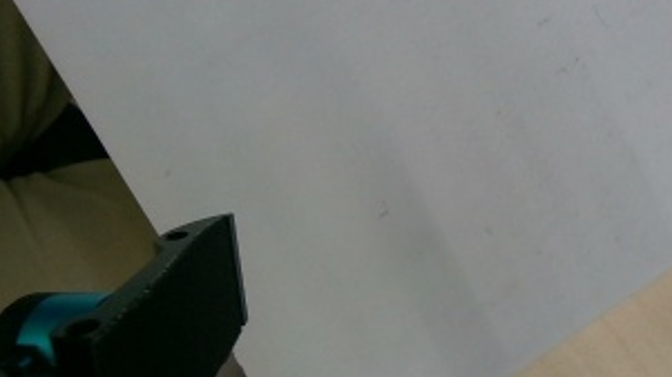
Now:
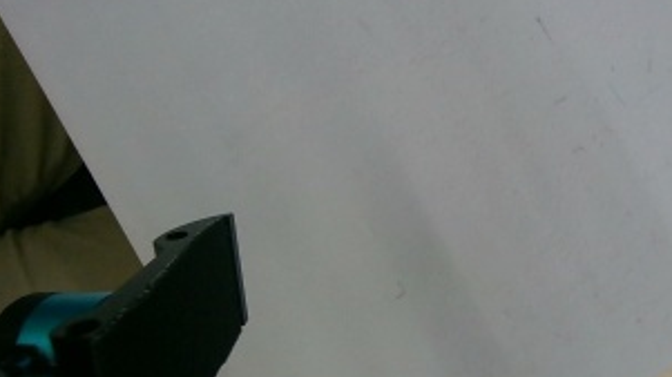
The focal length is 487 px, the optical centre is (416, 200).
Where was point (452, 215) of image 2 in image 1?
[434, 137]
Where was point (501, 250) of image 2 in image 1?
[483, 172]
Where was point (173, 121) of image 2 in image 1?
[154, 44]
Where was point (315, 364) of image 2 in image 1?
[302, 282]
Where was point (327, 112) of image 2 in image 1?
[309, 35]
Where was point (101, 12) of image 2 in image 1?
out of view
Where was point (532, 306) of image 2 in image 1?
[513, 226]
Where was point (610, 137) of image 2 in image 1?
[592, 60]
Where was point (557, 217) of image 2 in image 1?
[538, 139]
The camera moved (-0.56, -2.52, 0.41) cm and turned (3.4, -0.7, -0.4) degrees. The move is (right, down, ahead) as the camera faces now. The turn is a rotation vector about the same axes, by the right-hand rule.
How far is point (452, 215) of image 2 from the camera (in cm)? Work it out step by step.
Match in image 1: (434, 137)
Lens distortion: small
Corrected for the turn = (434, 137) rotated by (-3.4, 0.7, 0.4) degrees = (440, 166)
Parallax in y = 166 − 215 = -49 px
Pixels from centre = 166 − 200 = -34 px
Depth = (focal length × move down − pixels from centre × move ahead) ÷ parallax = (487 × (-2.52) − (-34) × 0.41) ÷ (-49) = (-1227.24 − (-13.94)) ÷ (-49) = -1213.3 ÷ (-49) = 24.8 cm
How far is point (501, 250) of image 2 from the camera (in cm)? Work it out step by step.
Match in image 1: (483, 172)
Lens distortion: small
Corrected for the turn = (483, 172) rotated by (-3.4, 0.7, 0.4) degrees = (489, 201)
Parallax in y = 201 − 250 = -49 px
Pixels from centre = 201 − 200 = 1 px
Depth = (focal length × move down − pixels from centre × move ahead) ÷ parallax = (487 × (-2.52) − 1 × 0.41) ÷ (-49) = (-1227.24 − 0.41) ÷ (-49) = -1227.65 ÷ (-49) = 25.1 cm
